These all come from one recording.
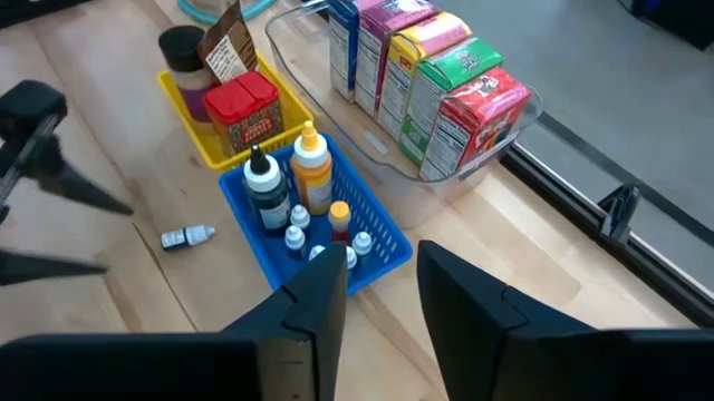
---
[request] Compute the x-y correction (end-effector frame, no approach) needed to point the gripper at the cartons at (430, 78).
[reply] right: 5.4 cm / up: 4.4 cm
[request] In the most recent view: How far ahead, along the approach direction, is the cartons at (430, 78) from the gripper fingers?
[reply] 23.6 cm
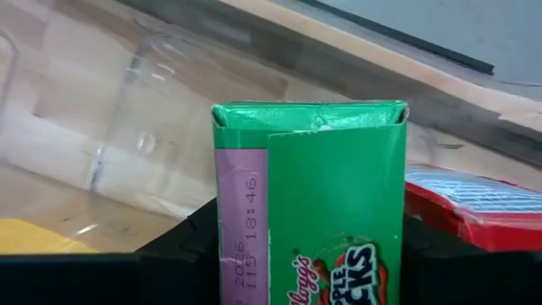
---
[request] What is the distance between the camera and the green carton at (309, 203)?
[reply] 5.9 cm
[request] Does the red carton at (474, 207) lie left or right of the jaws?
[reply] right
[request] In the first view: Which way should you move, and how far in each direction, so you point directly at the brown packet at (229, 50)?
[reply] left: 13.6 cm / up: 6.9 cm
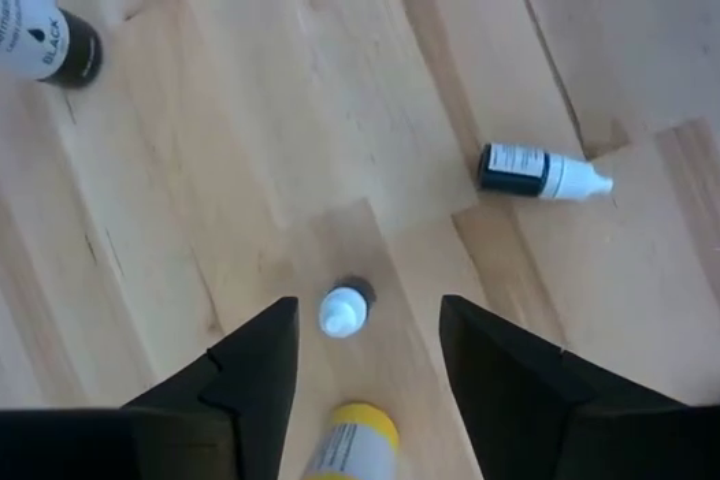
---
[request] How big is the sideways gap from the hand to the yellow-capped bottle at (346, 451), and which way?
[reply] left: 0.7 cm
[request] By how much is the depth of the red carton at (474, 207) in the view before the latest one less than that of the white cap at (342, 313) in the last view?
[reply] 8.1 cm
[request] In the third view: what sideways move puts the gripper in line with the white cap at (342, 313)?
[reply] left: 0.9 cm
